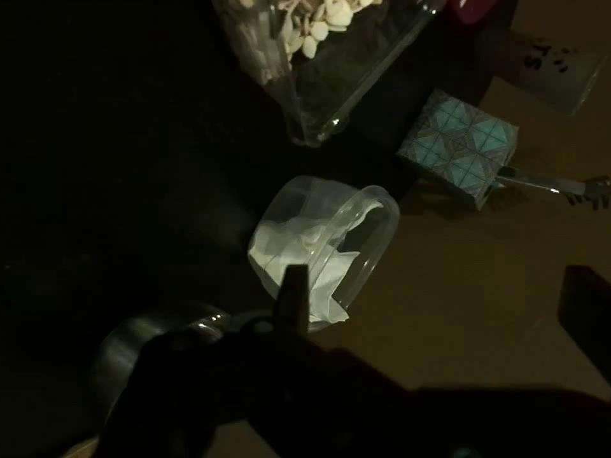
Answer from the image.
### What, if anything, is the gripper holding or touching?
Possibly the clear plastic cup; it's too dark to be sure

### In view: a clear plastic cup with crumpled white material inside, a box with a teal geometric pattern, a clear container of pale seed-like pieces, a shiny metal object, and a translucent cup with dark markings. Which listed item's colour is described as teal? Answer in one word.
Box

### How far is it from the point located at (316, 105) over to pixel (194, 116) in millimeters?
81

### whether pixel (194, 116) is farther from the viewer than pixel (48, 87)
yep

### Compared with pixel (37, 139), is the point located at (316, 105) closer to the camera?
nope

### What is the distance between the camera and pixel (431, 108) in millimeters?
631

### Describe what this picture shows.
In a dimly lit scene, dark gripper parts are near a clear plastic cup with crumpled white material inside, with a teal-patterned box and a clear container of pale seed-like pieces nearby.

